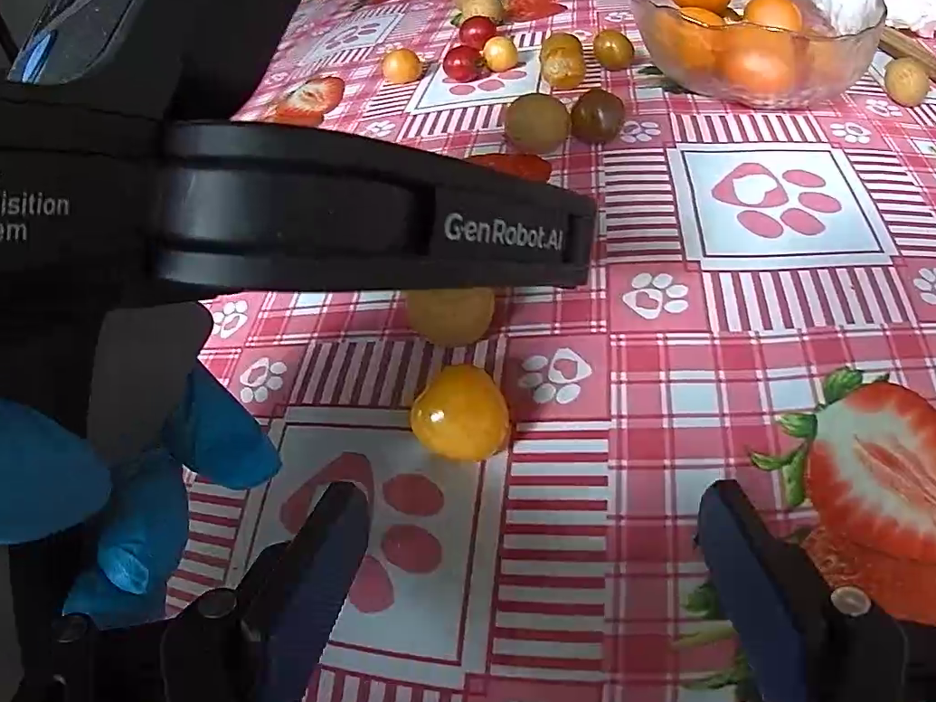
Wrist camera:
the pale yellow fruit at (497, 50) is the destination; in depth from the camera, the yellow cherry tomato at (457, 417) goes farther
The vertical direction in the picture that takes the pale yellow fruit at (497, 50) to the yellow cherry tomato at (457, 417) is down.
